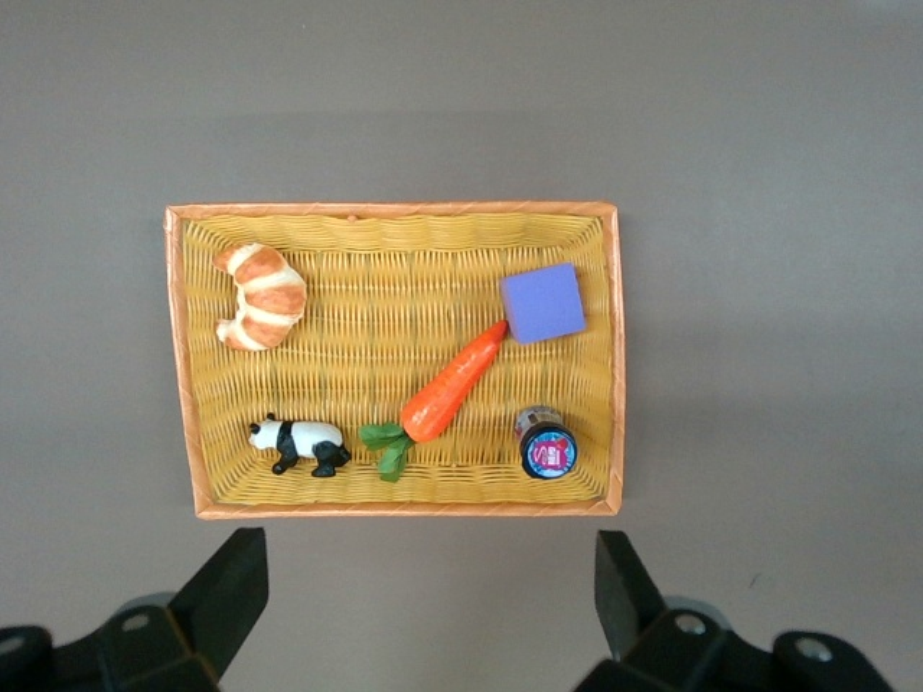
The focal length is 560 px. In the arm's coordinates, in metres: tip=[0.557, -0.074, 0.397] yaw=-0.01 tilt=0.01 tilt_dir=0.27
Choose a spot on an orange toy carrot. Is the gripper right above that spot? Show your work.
Orange toy carrot: at (427, 414)
Going straight down, the gripper lands at: (450, 387)
Gap right in the image ≈ -0.022 m
Gap up in the image ≈ -0.025 m
Image right, in the arm's axes = (cos(yaw), sin(yaw)) = (cos(-0.01), sin(-0.01)) = (1.000, -0.010)
Image up, in the arm's axes = (-sin(yaw), cos(yaw)) = (0.010, 1.000)
Move = gap right * image right + gap up * image up = -0.022 * (1.000, -0.010) + (-0.025) * (0.010, 1.000) = (-0.022, -0.025) m
Goal = tip + move = (0.557, -0.074) + (-0.022, -0.025) = (0.535, -0.099) m
Length of the move = sqrt((-0.022)^2 + (-0.025)^2) = 0.033 m
Lined up (within 0.02 m)? 0.033 >= 0.02, so no
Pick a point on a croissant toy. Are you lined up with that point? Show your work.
Croissant toy: at (270, 287)
Going straight down, the gripper lands at: (450, 387)
Gap right in the image ≈ -0.158 m
Gap up in the image ≈ 0.094 m
Image right, in the arm's axes = (cos(yaw), sin(yaw)) = (cos(-0.01), sin(-0.01)) = (1.000, -0.010)
Image up, in the arm's axes = (-sin(yaw), cos(yaw)) = (0.010, 1.000)
Move = gap right * image right + gap up * image up = -0.158 * (1.000, -0.010) + 0.094 * (0.010, 1.000) = (-0.157, 0.096) m
Goal = tip + move = (0.557, -0.074) + (-0.157, 0.096) = (0.400, 0.022) m
Length of the move = sqrt((-0.157)^2 + 0.096^2) = 0.184 m
Lined up (within 0.02 m)? 0.184 >= 0.02, so no
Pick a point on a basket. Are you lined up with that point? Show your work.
Basket: at (401, 277)
Going straight down, the gripper lands at: (450, 387)
Gap right in the image ≈ -0.046 m
Gap up in the image ≈ 0.103 m
Image right, in the arm's axes = (cos(yaw), sin(yaw)) = (cos(-0.01), sin(-0.01)) = (1.000, -0.010)
Image up, in the arm's axes = (-sin(yaw), cos(yaw)) = (0.010, 1.000)
Move = gap right * image right + gap up * image up = -0.046 * (1.000, -0.010) + 0.103 * (0.010, 1.000) = (-0.045, 0.103) m
Goal = tip + move = (0.557, -0.074) + (-0.045, 0.103) = (0.512, 0.029) m
Length of the move = sqrt((-0.045)^2 + 0.103^2) = 0.112 m
Lined up (within 0.02 m)? 0.112 >= 0.02, so no
